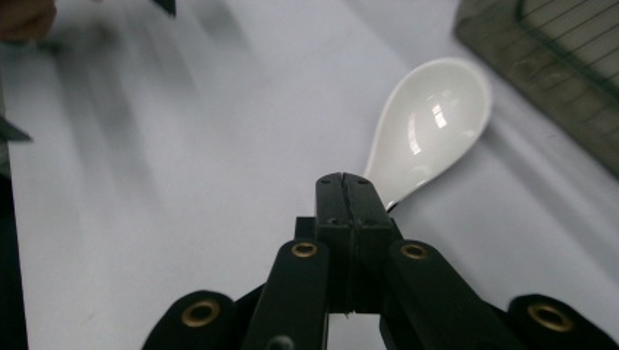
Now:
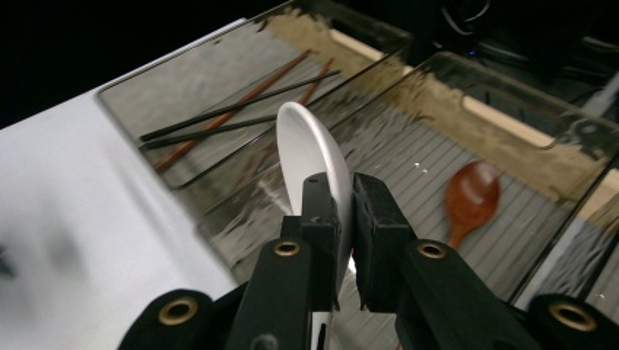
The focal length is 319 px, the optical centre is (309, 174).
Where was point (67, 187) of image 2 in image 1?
out of view
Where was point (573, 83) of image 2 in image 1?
out of view
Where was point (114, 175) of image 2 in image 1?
out of view
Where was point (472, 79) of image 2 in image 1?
out of view
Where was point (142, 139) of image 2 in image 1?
out of view
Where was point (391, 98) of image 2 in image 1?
out of view
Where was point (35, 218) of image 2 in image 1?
out of view
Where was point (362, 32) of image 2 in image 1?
out of view
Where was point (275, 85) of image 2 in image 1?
out of view
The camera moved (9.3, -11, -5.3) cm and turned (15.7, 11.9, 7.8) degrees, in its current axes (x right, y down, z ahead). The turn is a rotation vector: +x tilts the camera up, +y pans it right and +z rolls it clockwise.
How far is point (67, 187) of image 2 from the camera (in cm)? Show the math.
Match in image 1: out of view, so can't triangulate
Depth by eye ~ 31.7 cm
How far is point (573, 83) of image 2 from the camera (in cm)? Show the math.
Match in image 1: out of view, so can't triangulate
Depth by eye ~ 133.9 cm
